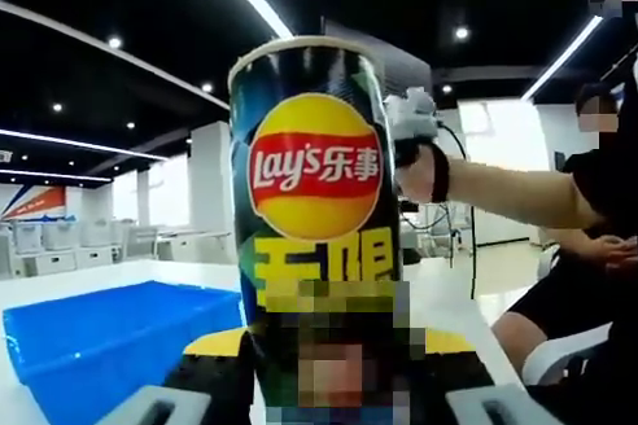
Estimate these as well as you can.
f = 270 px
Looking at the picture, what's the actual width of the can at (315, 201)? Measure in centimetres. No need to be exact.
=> around 6 centimetres
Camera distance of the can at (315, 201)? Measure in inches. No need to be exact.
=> around 3 inches
